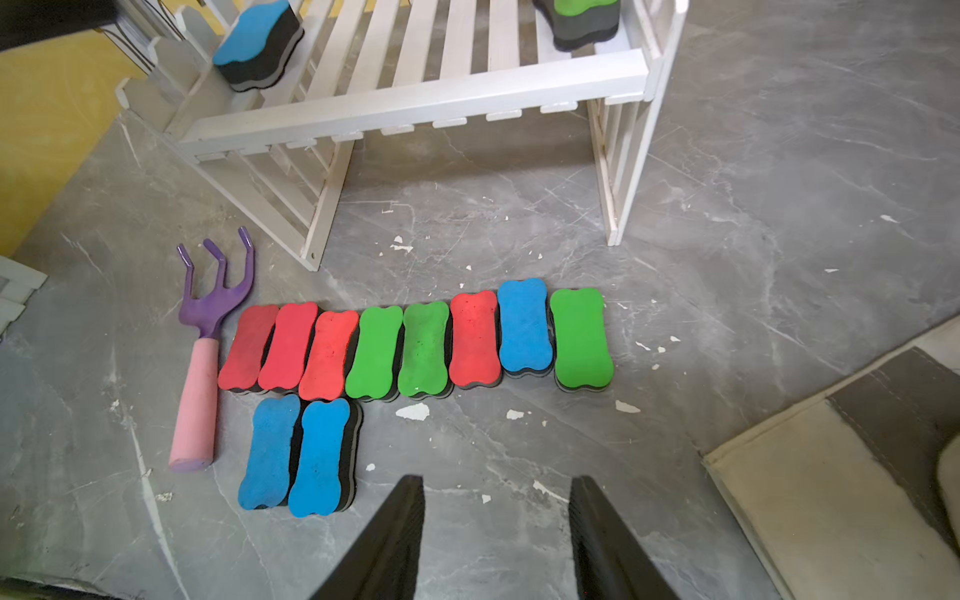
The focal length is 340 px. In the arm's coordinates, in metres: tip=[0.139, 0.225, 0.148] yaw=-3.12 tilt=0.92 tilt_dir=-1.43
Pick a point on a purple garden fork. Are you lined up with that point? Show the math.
Purple garden fork: at (205, 311)
Where the gripper would land if lowered vertically: (527, 485)
Error right in the image ~ -0.296 m
Error up in the image ~ 0.133 m
Image right, in the arm's axes = (cos(yaw), sin(yaw)) = (cos(-3.12), sin(-3.12)) = (-1.000, -0.022)
Image up, in the arm's axes = (-sin(yaw), cos(yaw)) = (0.022, -1.000)
Move = error right * image right + error up * image up = -0.296 * (-1.000, -0.022) + 0.133 * (0.022, -1.000) = (0.299, -0.126) m
Goal = tip + move = (0.139, 0.225) + (0.299, -0.126) = (0.438, 0.099) m
Length of the move = sqrt(0.299**2 + (-0.126)**2) = 0.324 m
Lined up (within 0.02 m)? 0.324 >= 0.02, so no
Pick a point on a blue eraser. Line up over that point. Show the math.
Blue eraser: at (525, 346)
Where the gripper would land if lowered vertically: (527, 485)
Error right in the image ~ 0.004 m
Error up in the image ~ 0.085 m
Image right, in the arm's axes = (cos(yaw), sin(yaw)) = (cos(-3.12), sin(-3.12)) = (-1.000, -0.022)
Image up, in the arm's axes = (-sin(yaw), cos(yaw)) = (0.022, -1.000)
Move = error right * image right + error up * image up = 0.004 * (-1.000, -0.022) + 0.085 * (0.022, -1.000) = (-0.002, -0.085) m
Goal = tip + move = (0.139, 0.225) + (-0.002, -0.085) = (0.137, 0.140) m
Length of the move = sqrt((-0.002)**2 + (-0.085)**2) = 0.085 m
Lined up before the move (within 0.02 m)? 0.085 >= 0.02, so no
